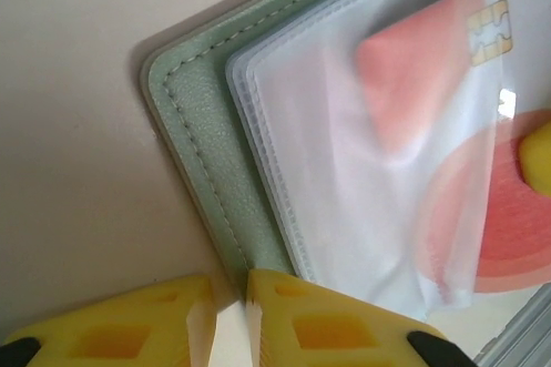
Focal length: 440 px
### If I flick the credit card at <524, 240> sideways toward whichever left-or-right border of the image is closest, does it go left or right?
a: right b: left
a: right

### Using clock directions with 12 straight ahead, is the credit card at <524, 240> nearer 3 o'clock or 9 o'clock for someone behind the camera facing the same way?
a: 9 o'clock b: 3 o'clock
b: 3 o'clock

